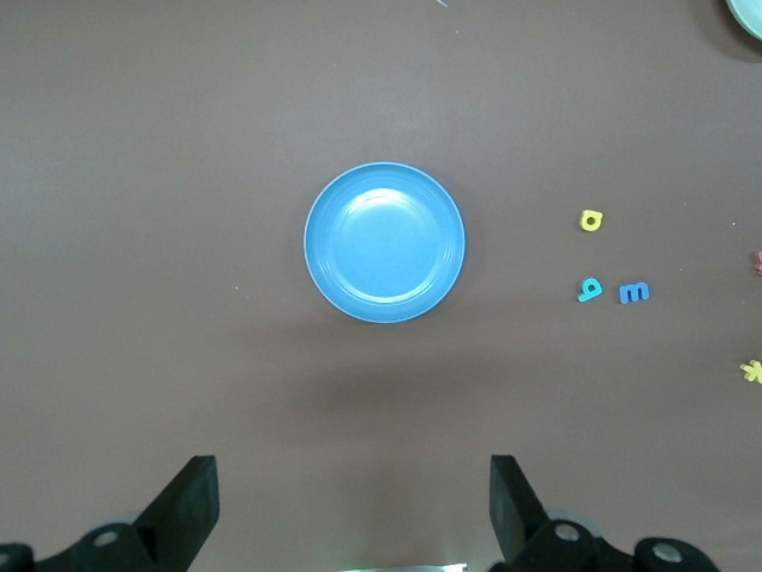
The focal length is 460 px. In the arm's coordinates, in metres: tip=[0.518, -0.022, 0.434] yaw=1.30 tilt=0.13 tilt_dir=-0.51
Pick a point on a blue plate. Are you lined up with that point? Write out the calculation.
Blue plate: at (385, 235)
Where the gripper would land: (387, 267)
Offset right in the image ≈ -0.002 m
Offset up in the image ≈ 0.041 m
Image right, in the arm's axes = (cos(yaw), sin(yaw)) = (cos(1.30), sin(1.30)) = (0.267, 0.964)
Image up, in the arm's axes = (-sin(yaw), cos(yaw)) = (-0.964, 0.267)
Move = offset right × image right + offset up × image up = -0.002 × (0.267, 0.964) + 0.041 × (-0.964, 0.267) = (-0.040, 0.009) m
New position = tip + move = (0.518, -0.022) + (-0.040, 0.009) = (0.478, -0.013) m
Length of the move = √((-0.040)² + 0.009²) = 0.041 m
Lined up (within 0.02 m)? 0.041 ≥ 0.02, so no
